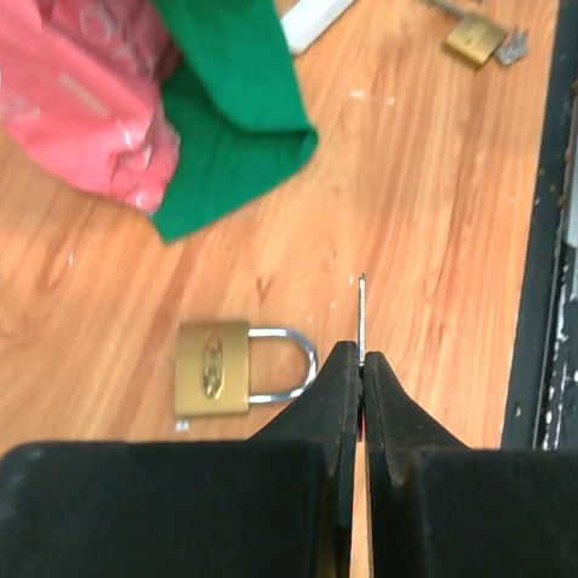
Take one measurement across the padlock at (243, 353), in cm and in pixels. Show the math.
True size ≈ 6.5 cm
Edge pixels: (242, 321), (247, 411)
Size in pixels = √((247 - 242)² + (411 - 321)²) = 90 px
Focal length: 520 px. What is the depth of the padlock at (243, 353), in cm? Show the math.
Distance from the camera = focal length × true size / size in pixels = 520 × 6.5 / 90 = 37.6 cm
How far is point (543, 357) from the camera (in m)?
0.41
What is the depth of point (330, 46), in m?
0.51
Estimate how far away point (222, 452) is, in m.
0.03
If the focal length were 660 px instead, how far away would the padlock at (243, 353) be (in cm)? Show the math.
Distance from the camera = focal length × true size / size in pixels = 660 × 6.5 / 90 = 47.7 cm
